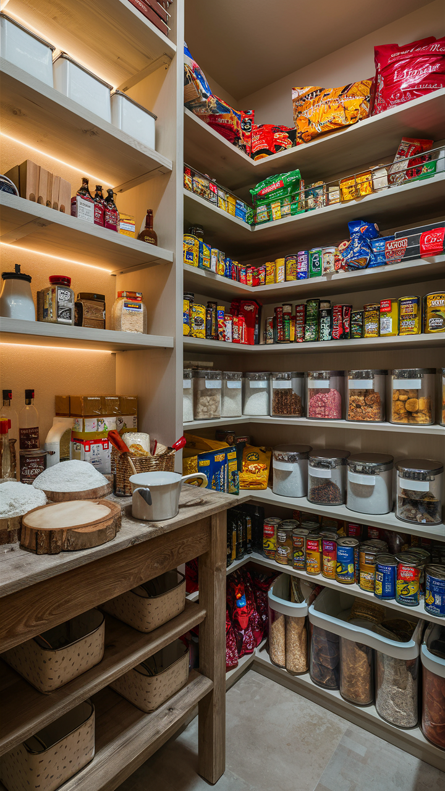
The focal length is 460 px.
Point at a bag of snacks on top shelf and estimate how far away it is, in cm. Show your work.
Pixel: (329, 107)
Opposite edges: (293, 119), (369, 95)
Span in pixels = √((369 − 293)² + (119 − 95)²) = 80 px
True span ≈ 30.7 cm
Distance = focal length × true span / span in pixels = 460 × 30.7 / 80 = 176.5 cm
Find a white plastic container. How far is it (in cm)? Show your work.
Pixel: (81, 85)
Opposite edges: (54, 60), (110, 112)
Span in pixels = √((110 − 54)² + (112 − 60)²) = 76 px
True span ≈ 22.3 cm
Distance = focal length × true span / span in pixels = 460 × 22.3 / 76 = 135.0 cm
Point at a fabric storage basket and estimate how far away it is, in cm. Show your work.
Pixel: (151, 602)
Opposite edges: (115, 617), (185, 587)
Span in pixels = √((185 − 115)² + (617 − 587)²) = 76 px
True span ≈ 21.3 cm
Distance = focal length × true span / span in pixels = 460 × 21.3 / 76 = 128.9 cm
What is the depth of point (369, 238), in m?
1.716
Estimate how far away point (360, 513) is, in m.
1.760
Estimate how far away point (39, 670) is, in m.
1.029
